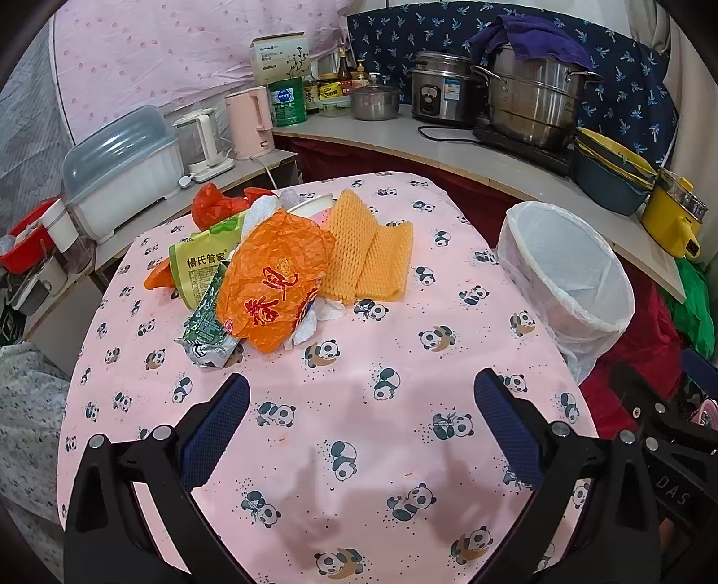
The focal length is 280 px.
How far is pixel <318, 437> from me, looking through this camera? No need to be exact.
21 centimeters.
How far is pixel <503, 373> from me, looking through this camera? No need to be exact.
24 centimeters.
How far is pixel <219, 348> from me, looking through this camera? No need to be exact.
25 centimeters.
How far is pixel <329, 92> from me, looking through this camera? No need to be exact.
95 centimeters.
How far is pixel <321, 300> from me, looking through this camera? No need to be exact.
30 centimeters.
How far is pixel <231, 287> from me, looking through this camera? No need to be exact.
24 centimeters.
